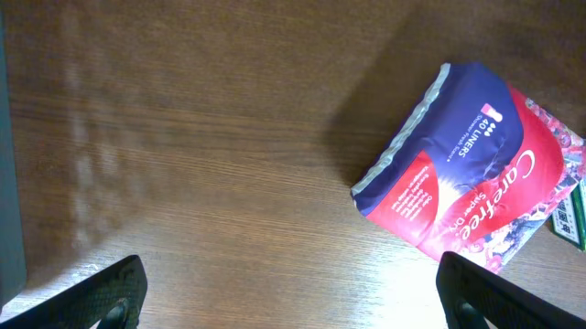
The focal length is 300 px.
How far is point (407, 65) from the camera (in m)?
0.24
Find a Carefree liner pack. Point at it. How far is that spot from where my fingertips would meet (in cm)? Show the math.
Where the fingertips would meet: at (290, 270), depth ≈ 9.5 cm
Carefree liner pack: at (476, 174), depth ≈ 20.7 cm
Ahead = object depth − fingertip depth = 20.7 − 9.5 = 11.2 cm
Right of the fingertips ≈ 12.9 cm
Down from the fingertips ≈ -2.7 cm
Distance = √(ahead² + right² + down²) = √(11.2² + 12.9² + (-2.7)²) = 17.3 cm
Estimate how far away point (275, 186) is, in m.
0.27
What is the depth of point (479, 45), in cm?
24.2
